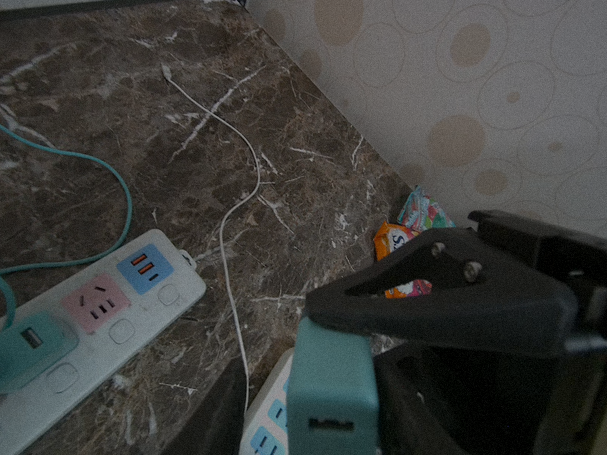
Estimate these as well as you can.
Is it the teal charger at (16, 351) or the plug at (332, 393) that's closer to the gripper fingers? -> The plug
